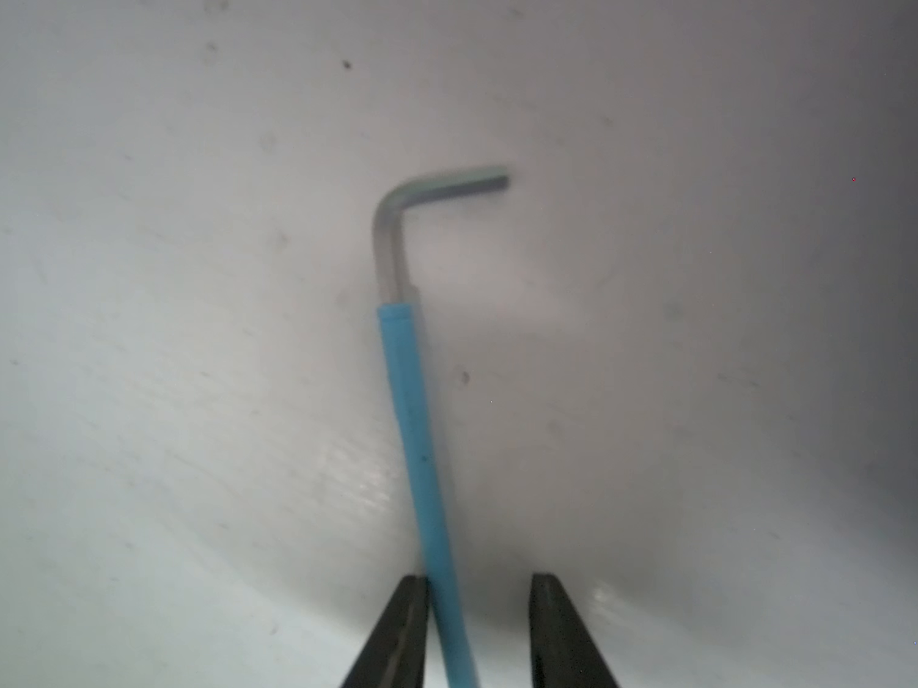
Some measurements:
How far does the hex key located at (417, 413) sit to either side of the jaws, in inches? Leave out the unit. Use signs: + is right.
-0.5

In the gripper's frame of reference, is the hex key located at (417, 413) up or down from the jaws' axis, and how much, in inches? Leave out the unit. Use signs: + is down.
-1.6

What is the depth gap between the gripper fingertips and the hex key located at (417, 413), along the approach direction only, in inches? Leave out the unit.
0.5

